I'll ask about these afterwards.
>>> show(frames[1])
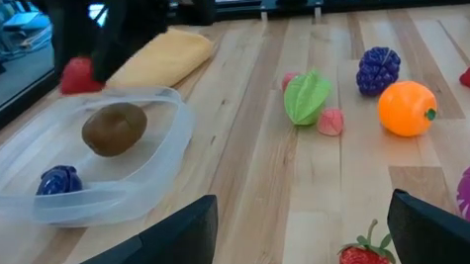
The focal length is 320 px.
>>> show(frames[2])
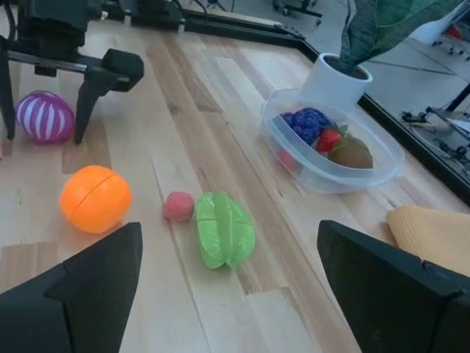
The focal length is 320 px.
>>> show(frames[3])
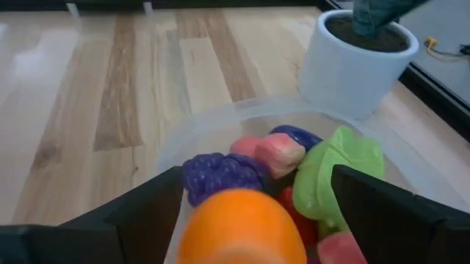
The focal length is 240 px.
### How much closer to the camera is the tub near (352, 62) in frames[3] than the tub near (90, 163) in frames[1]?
0.137 m

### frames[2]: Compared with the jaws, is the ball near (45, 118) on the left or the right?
left

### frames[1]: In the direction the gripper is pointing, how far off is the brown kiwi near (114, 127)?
0.209 m

